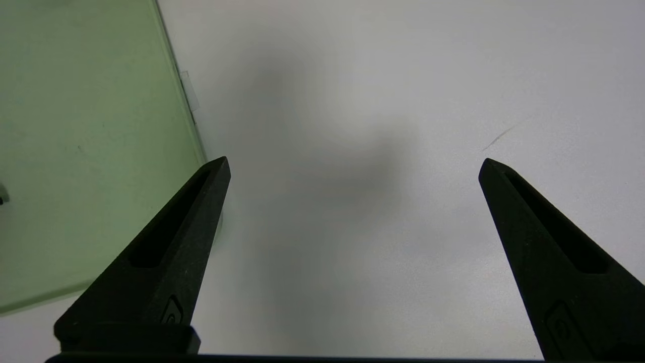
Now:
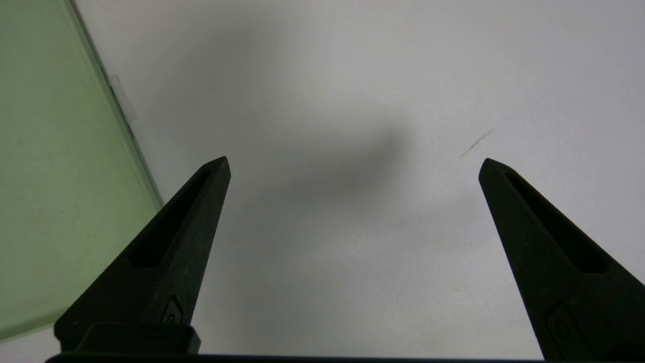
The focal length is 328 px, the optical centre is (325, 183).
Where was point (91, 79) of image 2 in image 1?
[167, 73]
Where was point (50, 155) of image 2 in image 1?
[124, 133]
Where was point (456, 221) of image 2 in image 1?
[468, 220]
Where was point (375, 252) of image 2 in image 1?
[391, 242]
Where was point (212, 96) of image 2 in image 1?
[263, 93]
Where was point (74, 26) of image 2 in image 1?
[161, 31]
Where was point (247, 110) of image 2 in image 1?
[291, 107]
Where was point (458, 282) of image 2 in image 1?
[468, 278]
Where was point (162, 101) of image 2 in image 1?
[221, 94]
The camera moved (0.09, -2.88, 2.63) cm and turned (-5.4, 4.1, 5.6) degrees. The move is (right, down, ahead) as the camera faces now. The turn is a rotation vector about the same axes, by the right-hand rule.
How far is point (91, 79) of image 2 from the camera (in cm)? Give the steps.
In image 1: (167, 73)
Lens distortion: small
Without the rotation = (167, 73) rotated by (5.4, -4.1, -5.6) degrees = (118, 51)
Disparity in y = 51 - 79 = -28 px
Pixels from centre = 51 - 183 = -132 px
Depth = (focal length × move down - pixels from centre × move ahead) / disparity = (328 × (-2.88) - (-132) × 2.63) / (-28) = (-944.64 - (-347.16)) / (-28) = -597.48 / (-28) = 21.3 cm
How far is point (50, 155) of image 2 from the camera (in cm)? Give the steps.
In image 1: (124, 133)
Lens distortion: small
Without the rotation = (124, 133) rotated by (5.4, -4.1, -5.6) degrees = (81, 120)
Disparity in y = 120 - 155 = -35 px
Pixels from centre = 120 - 183 = -63 px
Depth = (focal length × move down - pixels from centre × move ahead) / disparity = (328 × (-2.88) - (-63) × 2.63) / (-35) = (-944.64 - (-165.69)) / (-35) = -778.95 / (-35) = 22.3 cm
